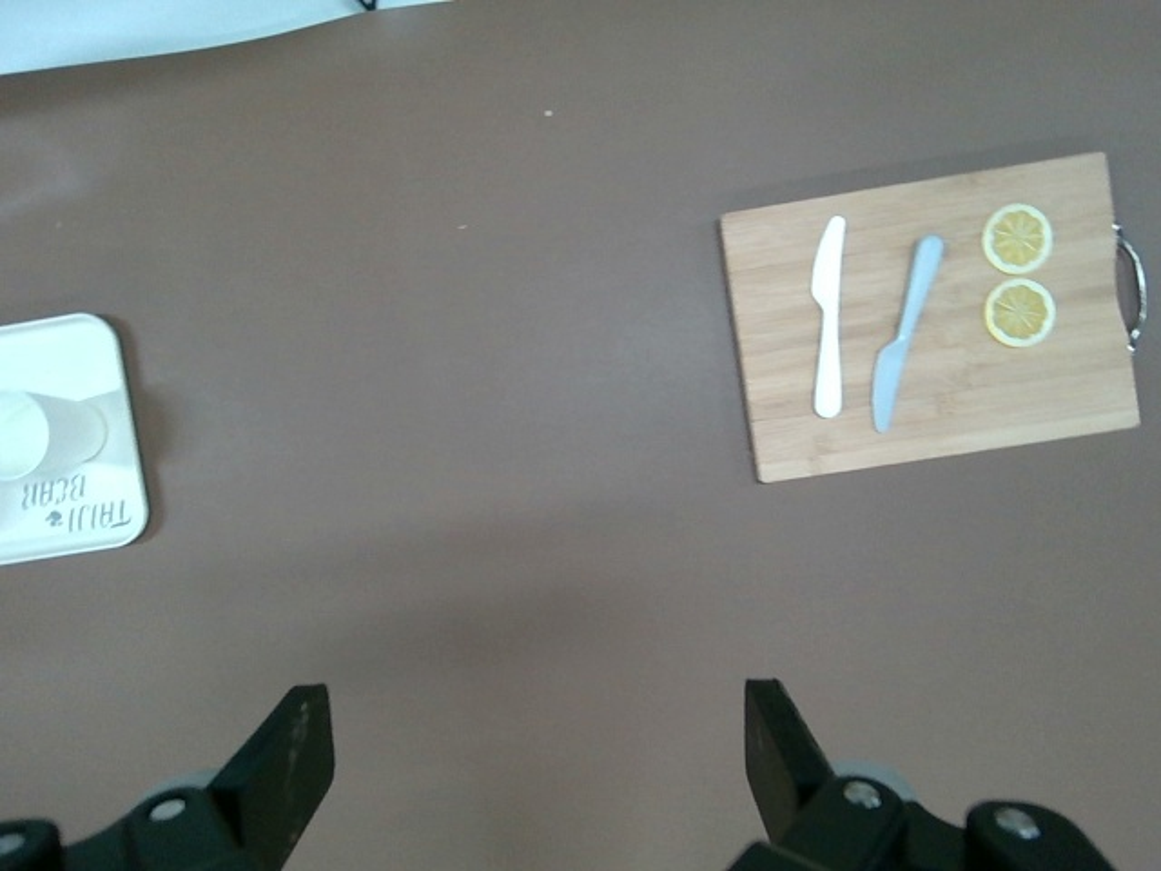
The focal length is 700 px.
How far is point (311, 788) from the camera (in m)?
0.138
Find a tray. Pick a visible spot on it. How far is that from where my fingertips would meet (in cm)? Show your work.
Where the fingertips would meet: pixel (538, 694), depth ≈ 16.4 cm
Tray: pixel (109, 381), depth ≈ 65.4 cm
Ahead = object depth − fingertip depth = 65.4 − 16.4 = 49.0 cm
Right of the fingertips ≈ -43.6 cm
Down from the fingertips ≈ -11.3 cm
Straight-line distance = √(ahead² + right² + down²) = √(49.0² + (-43.6)² + (-11.3)²) = 66.6 cm
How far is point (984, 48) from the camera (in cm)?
60.8
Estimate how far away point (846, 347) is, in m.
0.609
